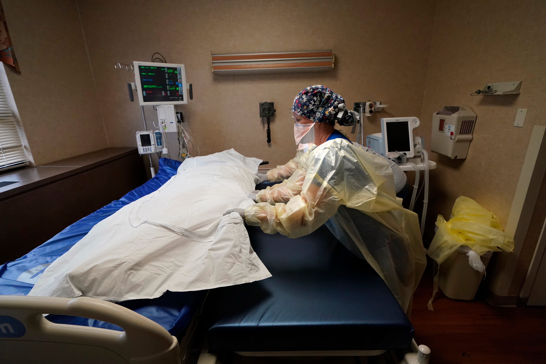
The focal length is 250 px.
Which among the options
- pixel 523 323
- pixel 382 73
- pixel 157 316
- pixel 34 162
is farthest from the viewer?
pixel 382 73

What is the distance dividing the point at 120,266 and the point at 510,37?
8.04ft

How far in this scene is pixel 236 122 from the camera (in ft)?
8.84

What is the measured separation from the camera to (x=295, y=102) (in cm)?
147

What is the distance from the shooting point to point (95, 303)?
0.65 metres

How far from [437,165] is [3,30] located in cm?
369

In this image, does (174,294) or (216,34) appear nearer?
(174,294)

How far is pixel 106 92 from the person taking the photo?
2.67 metres

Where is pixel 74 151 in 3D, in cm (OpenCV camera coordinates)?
(-197, -31, 244)

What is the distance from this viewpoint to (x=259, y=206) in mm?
1149

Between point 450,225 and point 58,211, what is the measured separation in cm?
281

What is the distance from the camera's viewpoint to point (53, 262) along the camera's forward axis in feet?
3.21

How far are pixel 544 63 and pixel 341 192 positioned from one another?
1435mm

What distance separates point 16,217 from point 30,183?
0.73ft

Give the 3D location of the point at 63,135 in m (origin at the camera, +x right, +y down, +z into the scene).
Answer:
(-1.98, -0.44, 2.33)

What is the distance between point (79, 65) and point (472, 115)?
11.6 ft

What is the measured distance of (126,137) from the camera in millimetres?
2807

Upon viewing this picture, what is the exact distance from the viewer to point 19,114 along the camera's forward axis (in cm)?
198

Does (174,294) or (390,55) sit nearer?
(174,294)

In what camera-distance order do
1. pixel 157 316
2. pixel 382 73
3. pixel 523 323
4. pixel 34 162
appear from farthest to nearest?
pixel 382 73, pixel 34 162, pixel 523 323, pixel 157 316

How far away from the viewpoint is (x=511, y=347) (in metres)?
1.42

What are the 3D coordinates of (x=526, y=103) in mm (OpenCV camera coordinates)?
(1497, -464, 1455)

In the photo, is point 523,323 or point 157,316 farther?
point 523,323
